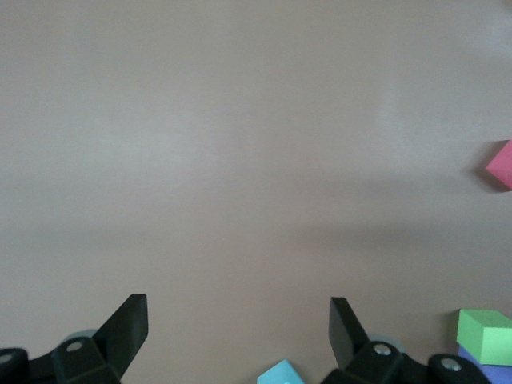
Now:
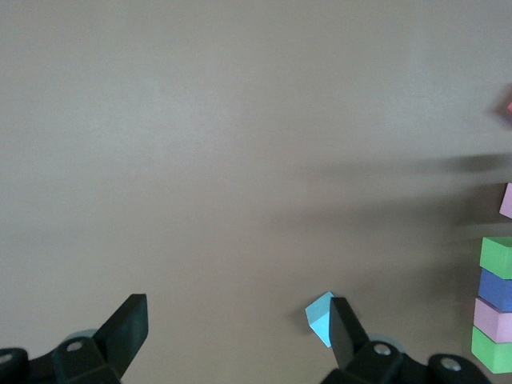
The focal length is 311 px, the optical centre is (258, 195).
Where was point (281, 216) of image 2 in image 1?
[233, 273]
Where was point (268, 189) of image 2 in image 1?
[219, 243]
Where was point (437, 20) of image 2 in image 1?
[407, 72]
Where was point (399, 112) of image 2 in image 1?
[366, 167]
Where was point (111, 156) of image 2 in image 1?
[53, 198]
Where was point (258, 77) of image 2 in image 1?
[213, 123]
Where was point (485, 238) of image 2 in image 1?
[462, 312]
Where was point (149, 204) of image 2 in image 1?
[90, 251]
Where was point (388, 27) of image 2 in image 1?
[354, 77]
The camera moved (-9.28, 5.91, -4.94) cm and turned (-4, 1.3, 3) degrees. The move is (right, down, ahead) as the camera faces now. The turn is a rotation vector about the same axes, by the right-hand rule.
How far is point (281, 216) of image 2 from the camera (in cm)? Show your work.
In image 1: (233, 273)
Lens distortion: small
With the camera's turn undone = (233, 273) rotated by (4, -1.3, -3) degrees = (230, 252)
Shift in x = 230 − 281 = -51 px
Pixels from centre = 230 − 258 = -28 px
Depth = (focal length × move right − pixels from centre × move ahead) / shift = (311 × (-9.28) − (-28) × (-4.94)) / (-51) = (-2886.08 − 138.32) / (-51) = -3024.4 / (-51) = 59.3 cm
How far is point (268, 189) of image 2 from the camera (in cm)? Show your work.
In image 1: (219, 243)
Lens distortion: small
With the camera's turn undone = (219, 243) rotated by (4, -1.3, -3) degrees = (214, 223)
Shift in x = 214 − 268 = -54 px
Pixels from centre = 214 − 258 = -44 px
Depth = (focal length × move right − pixels from centre × move ahead) / shift = (311 × (-9.28) − (-44) × (-4.94)) / (-54) = (-2886.08 − 217.36) / (-54) = -3103.44 / (-54) = 57.5 cm
